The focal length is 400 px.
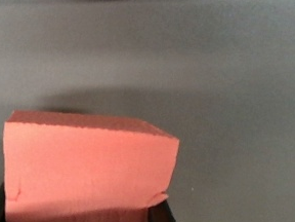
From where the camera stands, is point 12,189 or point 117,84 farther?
point 117,84

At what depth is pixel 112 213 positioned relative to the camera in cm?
14.1

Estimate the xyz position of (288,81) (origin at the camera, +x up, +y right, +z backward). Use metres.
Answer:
(0.018, 0.083, -0.245)

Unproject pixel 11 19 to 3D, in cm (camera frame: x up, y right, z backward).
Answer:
(4.8, -7.1, -20.0)

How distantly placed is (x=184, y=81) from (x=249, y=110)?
44 mm

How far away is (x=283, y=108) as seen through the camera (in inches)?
9.79

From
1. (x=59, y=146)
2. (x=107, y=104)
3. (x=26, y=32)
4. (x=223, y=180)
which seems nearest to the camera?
(x=59, y=146)

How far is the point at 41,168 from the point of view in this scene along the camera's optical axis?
0.132 metres

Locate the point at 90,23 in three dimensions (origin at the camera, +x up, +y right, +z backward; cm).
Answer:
(4.7, -3.1, -20.9)

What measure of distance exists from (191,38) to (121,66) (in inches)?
1.67

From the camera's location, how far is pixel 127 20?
213mm

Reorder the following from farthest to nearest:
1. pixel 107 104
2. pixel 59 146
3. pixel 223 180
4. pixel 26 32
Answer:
pixel 223 180
pixel 107 104
pixel 26 32
pixel 59 146

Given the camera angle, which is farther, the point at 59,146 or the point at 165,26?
the point at 165,26

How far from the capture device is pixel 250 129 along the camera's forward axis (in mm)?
248

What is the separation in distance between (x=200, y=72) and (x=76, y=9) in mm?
79

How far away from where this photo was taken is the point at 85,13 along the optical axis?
207 mm

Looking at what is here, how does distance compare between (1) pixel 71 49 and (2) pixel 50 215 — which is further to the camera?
(1) pixel 71 49

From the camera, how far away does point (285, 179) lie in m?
0.262

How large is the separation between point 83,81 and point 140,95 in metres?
0.034

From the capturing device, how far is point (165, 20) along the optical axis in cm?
21.8

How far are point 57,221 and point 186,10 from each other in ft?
0.441

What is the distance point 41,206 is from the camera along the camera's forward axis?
135 millimetres

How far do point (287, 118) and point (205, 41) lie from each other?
0.072 m
